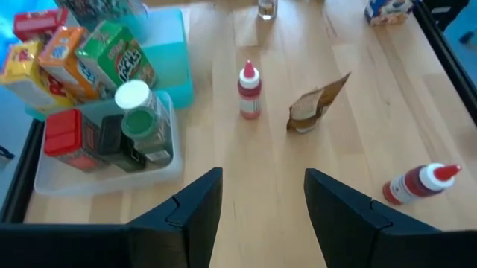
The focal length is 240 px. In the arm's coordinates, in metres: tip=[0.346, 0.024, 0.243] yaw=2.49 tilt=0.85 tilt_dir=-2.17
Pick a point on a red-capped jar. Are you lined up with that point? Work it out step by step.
Red-capped jar: at (71, 132)
Where the gripper would land, going straight down: (258, 237)
Offset right in the picture ~ -0.246 m
Offset up in the picture ~ 0.120 m
Picture right, in the arm's axes = (cos(yaw), sin(yaw)) = (cos(2.49), sin(2.49)) = (-0.795, 0.606)
Picture up, in the arm's axes = (-sin(yaw), cos(yaw)) = (-0.606, -0.795)
Move = offset right * picture right + offset up * picture up = -0.246 * (-0.795, 0.606) + 0.120 * (-0.606, -0.795) = (0.123, -0.244) m
Goal = tip + move = (0.346, 0.024) + (0.123, -0.244) = (0.469, -0.220) m
Distance to move = sqrt(0.123**2 + (-0.244)**2) = 0.273 m
Lined up (within 0.02 m)? 0.273 >= 0.02, so no
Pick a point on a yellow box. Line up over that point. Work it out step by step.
Yellow box: at (25, 79)
Where the gripper would land, going straight down: (258, 237)
Offset right in the picture ~ -0.295 m
Offset up in the picture ~ 0.175 m
Picture right, in the arm's axes = (cos(yaw), sin(yaw)) = (cos(2.49), sin(2.49)) = (-0.795, 0.606)
Picture up, in the arm's axes = (-sin(yaw), cos(yaw)) = (-0.606, -0.795)
Move = offset right * picture right + offset up * picture up = -0.295 * (-0.795, 0.606) + 0.175 * (-0.606, -0.795) = (0.128, -0.318) m
Goal = tip + move = (0.346, 0.024) + (0.128, -0.318) = (0.474, -0.294) m
Distance to move = sqrt(0.128**2 + (-0.318)**2) = 0.343 m
Lined up before the move (within 0.02 m)? 0.343 >= 0.02, so no
